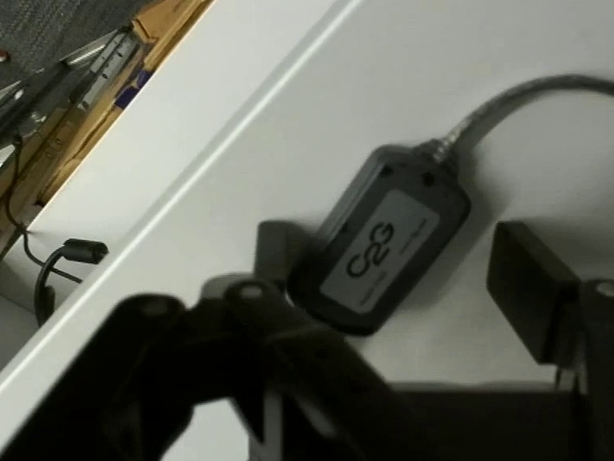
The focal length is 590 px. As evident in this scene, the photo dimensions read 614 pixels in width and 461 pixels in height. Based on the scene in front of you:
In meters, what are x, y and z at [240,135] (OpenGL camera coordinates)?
(-0.017, 0.024, -0.146)

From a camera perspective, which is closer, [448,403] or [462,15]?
[448,403]

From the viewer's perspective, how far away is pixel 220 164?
150mm

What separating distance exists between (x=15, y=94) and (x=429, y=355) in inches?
47.67

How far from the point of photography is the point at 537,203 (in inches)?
6.57

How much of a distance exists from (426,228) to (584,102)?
5.2 cm

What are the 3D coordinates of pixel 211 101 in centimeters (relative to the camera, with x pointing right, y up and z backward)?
(-7.9, 10.7, -48.1)

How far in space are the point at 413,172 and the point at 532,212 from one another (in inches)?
1.73

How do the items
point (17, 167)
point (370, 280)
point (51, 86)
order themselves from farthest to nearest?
1. point (51, 86)
2. point (17, 167)
3. point (370, 280)

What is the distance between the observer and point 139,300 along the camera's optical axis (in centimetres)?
11.5

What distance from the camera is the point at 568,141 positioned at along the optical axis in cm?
15.8

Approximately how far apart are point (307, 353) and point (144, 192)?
44.7 cm

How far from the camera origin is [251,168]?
0.15 m

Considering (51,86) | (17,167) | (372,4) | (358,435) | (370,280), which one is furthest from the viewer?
(51,86)

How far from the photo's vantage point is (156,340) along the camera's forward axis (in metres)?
0.10

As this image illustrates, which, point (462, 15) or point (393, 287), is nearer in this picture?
point (462, 15)

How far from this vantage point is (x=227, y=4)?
445mm

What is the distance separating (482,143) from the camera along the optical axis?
0.15 metres

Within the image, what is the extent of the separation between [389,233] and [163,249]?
61 millimetres

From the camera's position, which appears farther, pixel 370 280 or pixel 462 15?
pixel 370 280

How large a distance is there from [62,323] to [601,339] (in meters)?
0.14

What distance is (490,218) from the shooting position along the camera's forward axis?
168 millimetres

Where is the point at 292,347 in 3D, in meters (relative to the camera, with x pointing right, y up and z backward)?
(-0.002, -0.019, -0.096)
